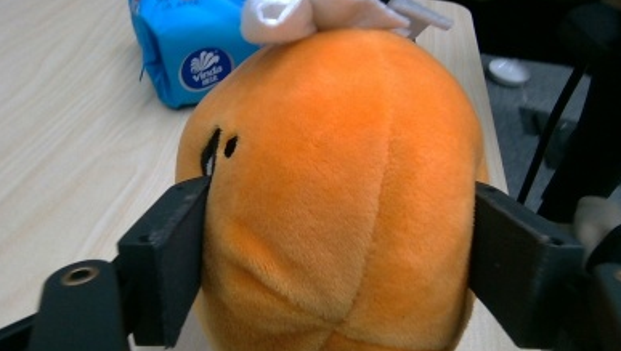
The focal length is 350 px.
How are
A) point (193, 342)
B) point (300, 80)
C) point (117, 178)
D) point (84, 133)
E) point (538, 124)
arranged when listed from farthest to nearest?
point (538, 124) → point (84, 133) → point (117, 178) → point (193, 342) → point (300, 80)

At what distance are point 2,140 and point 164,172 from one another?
113mm

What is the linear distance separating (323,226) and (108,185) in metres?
0.18

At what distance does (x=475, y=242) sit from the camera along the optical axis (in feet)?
0.28

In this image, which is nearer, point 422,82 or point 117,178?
point 422,82

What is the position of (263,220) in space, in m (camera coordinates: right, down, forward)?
(-0.009, 0.009, 0.070)

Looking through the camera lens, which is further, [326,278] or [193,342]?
[193,342]

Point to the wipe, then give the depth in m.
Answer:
(312, 7), 0.092 m

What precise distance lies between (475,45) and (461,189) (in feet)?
1.09

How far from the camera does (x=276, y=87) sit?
3.46 inches

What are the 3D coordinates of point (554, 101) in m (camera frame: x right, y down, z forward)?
(0.993, -0.301, 1.443)

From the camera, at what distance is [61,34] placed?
30.7 cm

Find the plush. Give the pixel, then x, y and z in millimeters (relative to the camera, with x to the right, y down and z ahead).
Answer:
[344, 191], at (6, 3, 67)

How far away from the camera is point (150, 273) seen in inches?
2.47

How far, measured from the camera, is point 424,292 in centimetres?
7.0

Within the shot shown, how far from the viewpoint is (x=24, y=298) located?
156 millimetres

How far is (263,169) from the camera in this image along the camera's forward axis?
71 millimetres

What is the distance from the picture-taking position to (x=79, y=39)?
0.997 feet

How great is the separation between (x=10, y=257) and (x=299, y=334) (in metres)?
0.18
